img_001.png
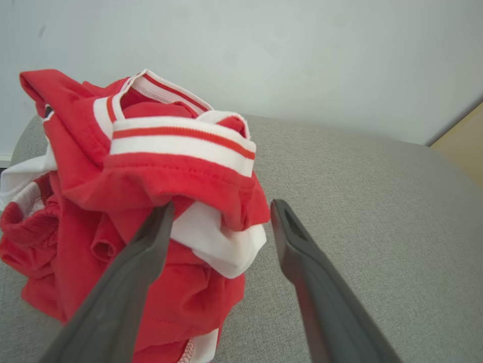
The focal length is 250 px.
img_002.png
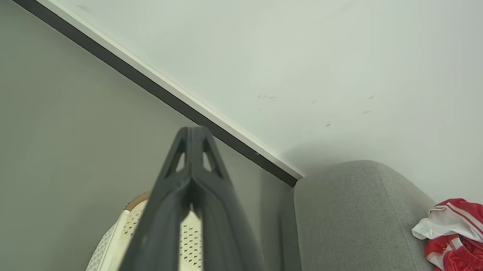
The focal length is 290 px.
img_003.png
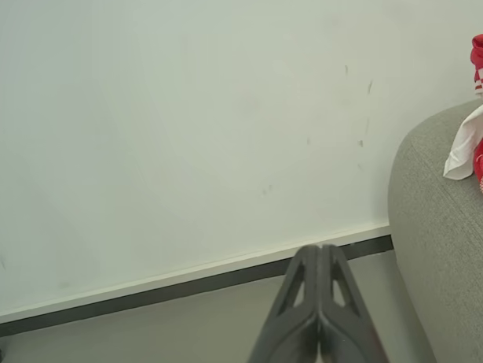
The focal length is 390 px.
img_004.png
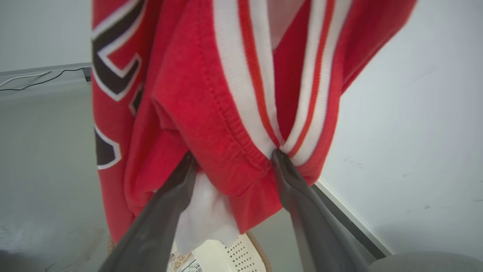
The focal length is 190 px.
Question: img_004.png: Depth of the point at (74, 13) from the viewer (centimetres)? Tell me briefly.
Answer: About 49.6cm.

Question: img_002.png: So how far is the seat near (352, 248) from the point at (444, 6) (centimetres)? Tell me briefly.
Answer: Close to 51.6cm.

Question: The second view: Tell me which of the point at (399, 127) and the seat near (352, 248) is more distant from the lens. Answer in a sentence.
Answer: It's the point at (399, 127).

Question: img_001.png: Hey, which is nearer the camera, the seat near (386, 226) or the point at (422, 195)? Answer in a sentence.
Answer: That would be the seat near (386, 226).

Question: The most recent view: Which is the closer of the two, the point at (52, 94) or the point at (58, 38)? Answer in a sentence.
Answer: Pretty sure it's the point at (58, 38).

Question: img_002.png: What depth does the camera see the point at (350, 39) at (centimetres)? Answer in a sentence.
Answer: It's 65.2cm away.

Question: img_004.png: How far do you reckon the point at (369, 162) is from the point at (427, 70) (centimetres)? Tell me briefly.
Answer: Roughly 24.3cm.

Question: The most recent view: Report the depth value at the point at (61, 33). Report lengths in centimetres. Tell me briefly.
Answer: About 50.0cm.

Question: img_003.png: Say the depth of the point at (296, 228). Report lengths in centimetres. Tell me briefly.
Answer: 76.0cm.

